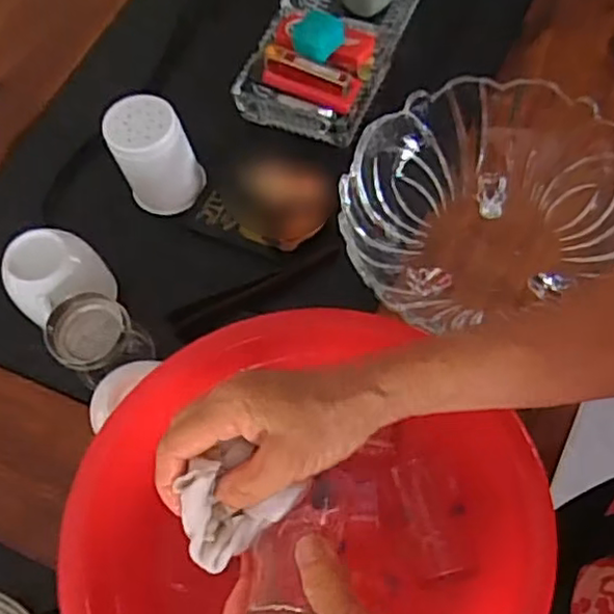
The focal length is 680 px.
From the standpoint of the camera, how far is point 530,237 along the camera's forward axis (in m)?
0.572

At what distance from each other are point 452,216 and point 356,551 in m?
0.295

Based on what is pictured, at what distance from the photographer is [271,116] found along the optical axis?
68.9 centimetres

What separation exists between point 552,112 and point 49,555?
0.517 meters

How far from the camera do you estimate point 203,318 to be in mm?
604

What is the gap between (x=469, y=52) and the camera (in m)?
0.749

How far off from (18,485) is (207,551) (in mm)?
265

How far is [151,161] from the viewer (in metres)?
0.628

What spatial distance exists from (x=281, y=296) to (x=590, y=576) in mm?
347

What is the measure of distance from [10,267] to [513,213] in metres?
0.407

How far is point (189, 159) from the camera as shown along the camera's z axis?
649 mm

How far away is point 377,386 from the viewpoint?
0.327m

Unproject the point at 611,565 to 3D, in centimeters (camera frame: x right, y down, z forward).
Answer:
(18.8, 15.9, 37.7)

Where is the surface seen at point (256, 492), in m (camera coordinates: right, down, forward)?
(-0.024, 0.095, 0.336)

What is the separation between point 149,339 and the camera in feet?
1.949

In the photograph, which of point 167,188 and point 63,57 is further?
point 63,57

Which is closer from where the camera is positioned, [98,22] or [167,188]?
[167,188]

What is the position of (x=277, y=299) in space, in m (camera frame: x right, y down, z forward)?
(-0.022, -0.002, 0.613)

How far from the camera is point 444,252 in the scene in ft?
1.857

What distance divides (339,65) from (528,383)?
426 mm
